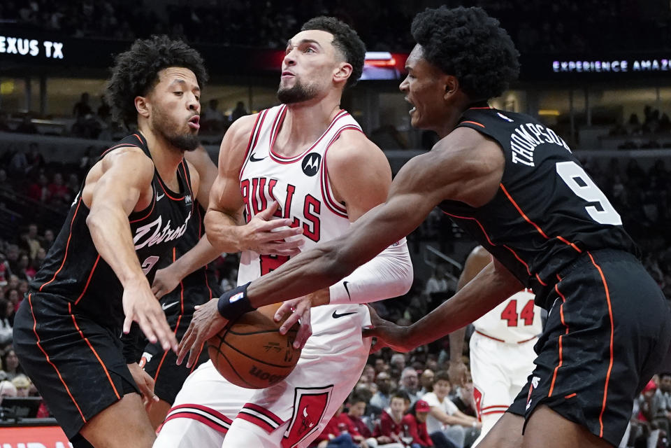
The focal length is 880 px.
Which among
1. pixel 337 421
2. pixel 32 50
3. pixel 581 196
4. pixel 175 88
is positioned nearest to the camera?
pixel 581 196

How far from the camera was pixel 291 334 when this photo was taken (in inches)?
142

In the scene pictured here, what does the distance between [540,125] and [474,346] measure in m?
4.43

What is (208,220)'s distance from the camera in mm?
4391

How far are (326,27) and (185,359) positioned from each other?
2.30m

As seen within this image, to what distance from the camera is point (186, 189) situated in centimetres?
482

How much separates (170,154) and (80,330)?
3.57 ft

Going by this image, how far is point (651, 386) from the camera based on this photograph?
13.0 m

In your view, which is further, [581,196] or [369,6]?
[369,6]

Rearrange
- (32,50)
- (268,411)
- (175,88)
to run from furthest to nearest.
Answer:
(32,50), (175,88), (268,411)

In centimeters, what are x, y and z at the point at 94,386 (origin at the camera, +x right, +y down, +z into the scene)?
(-112, 76, 412)

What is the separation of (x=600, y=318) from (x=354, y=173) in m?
1.39

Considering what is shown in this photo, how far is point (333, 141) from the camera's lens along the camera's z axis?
407cm

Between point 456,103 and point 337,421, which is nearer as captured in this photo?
point 456,103

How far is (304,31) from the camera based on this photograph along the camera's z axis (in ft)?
14.9

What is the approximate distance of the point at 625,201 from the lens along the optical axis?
2305cm

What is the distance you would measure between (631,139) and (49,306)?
23969 millimetres

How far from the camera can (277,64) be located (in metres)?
22.8

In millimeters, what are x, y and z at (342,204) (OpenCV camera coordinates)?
(33, -91, 4020)

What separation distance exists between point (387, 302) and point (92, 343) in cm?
1483

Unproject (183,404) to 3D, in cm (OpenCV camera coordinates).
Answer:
(-66, 79, 385)

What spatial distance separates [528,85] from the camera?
2730 centimetres

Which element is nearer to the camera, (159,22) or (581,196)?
(581,196)
